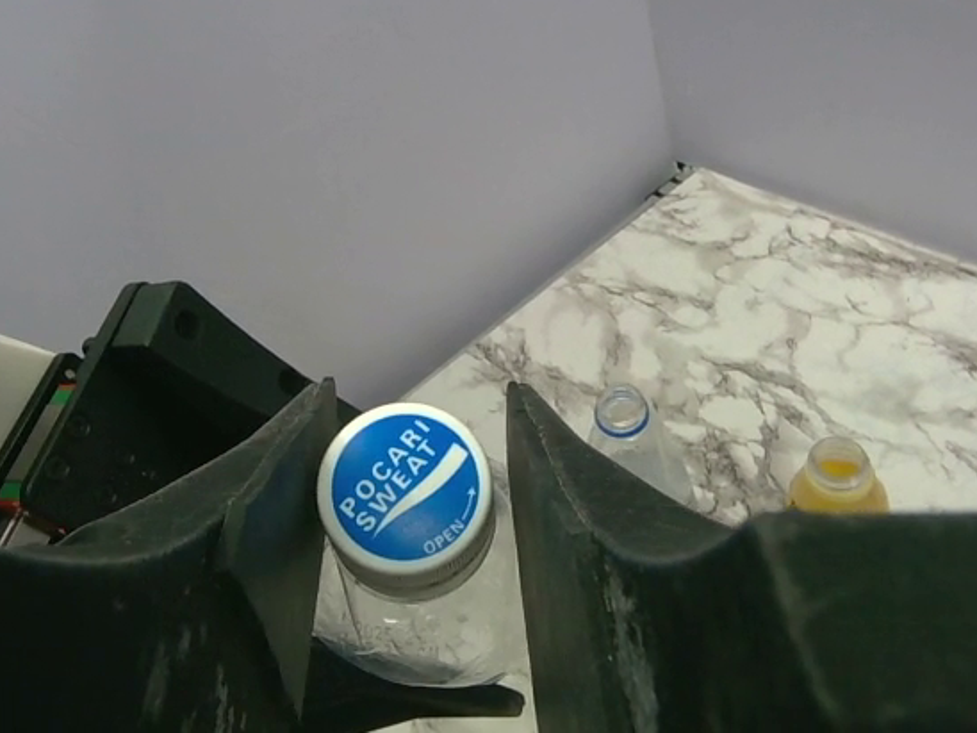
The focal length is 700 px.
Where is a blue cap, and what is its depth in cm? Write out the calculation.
Location: (405, 475)
Edges: (387, 406), (423, 588)
Span in pixels = √((423 - 387)² + (588 - 406)²) = 186 px
Real span ≈ 3.0 cm
Depth = focal length × real span / span in pixels = 700 × 3.0 / 186 = 11.3 cm
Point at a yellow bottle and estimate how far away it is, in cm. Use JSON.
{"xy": [837, 482], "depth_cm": 34.5}
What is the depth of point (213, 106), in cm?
56.2
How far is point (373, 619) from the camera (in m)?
0.145
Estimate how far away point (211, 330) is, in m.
0.176
